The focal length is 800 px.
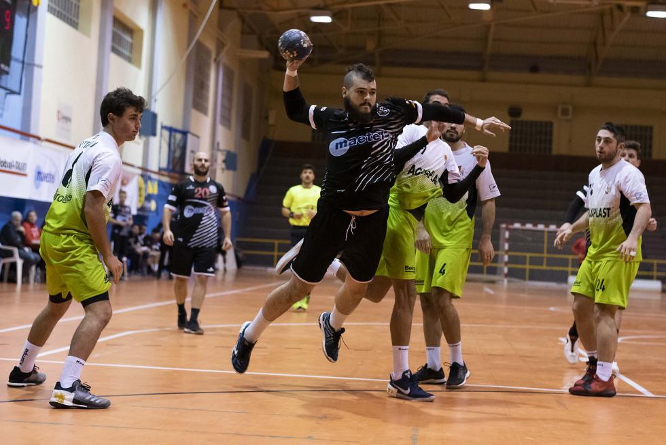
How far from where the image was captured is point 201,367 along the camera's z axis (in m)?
6.32

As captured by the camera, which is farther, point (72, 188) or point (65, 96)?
point (65, 96)

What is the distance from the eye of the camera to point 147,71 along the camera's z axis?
21.4 metres

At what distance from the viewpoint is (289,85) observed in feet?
17.9

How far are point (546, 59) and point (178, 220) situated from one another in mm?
29545

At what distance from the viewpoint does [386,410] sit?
5004 millimetres

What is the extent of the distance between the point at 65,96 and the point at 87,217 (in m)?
13.3

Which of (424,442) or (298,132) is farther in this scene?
(298,132)

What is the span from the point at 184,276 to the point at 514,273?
73.3 ft

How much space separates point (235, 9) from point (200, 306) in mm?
19637

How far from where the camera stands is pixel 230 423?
4414mm

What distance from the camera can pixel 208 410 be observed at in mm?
4727

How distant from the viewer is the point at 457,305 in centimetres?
1470

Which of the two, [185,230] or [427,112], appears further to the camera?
[185,230]

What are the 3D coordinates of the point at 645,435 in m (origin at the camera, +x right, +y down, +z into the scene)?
(1.75, 1.20, 4.51)

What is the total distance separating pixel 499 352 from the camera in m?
8.13

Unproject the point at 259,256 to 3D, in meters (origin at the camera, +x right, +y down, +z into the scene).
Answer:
(-2.93, 1.35, 32.25)

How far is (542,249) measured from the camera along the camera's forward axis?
2984 centimetres

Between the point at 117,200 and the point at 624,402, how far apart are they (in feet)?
49.8

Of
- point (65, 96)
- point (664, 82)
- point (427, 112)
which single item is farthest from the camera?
point (664, 82)

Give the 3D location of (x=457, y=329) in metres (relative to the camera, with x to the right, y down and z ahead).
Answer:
(0.94, 0.81, 6.12)

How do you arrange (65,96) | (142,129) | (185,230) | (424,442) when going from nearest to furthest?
(424,442), (185,230), (65,96), (142,129)

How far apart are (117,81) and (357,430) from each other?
16878 millimetres
